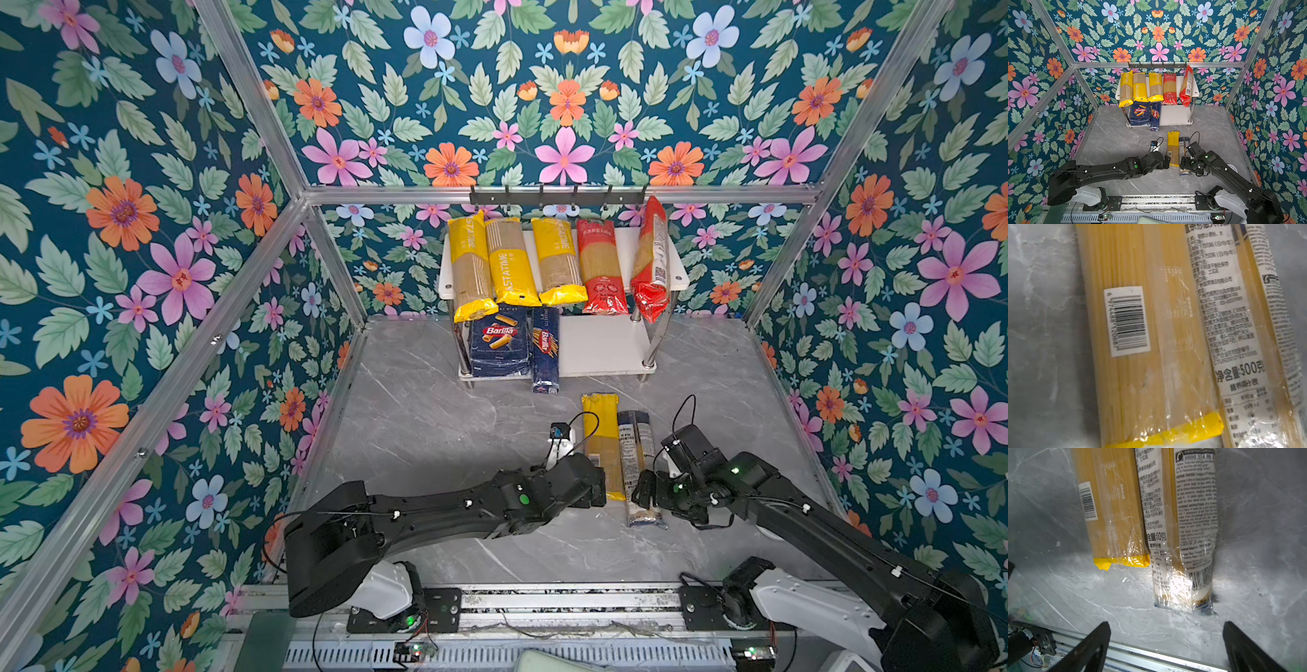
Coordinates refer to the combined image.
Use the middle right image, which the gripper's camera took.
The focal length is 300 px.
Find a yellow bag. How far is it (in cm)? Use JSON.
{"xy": [1133, 279], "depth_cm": 18.7}
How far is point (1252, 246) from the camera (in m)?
0.233
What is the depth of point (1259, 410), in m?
0.208
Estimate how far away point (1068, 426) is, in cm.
18.5
